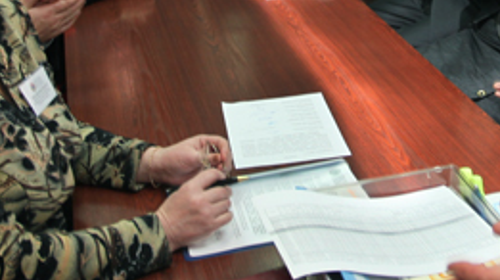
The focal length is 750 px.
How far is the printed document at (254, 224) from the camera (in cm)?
139.6
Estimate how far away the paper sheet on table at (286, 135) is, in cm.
162.6
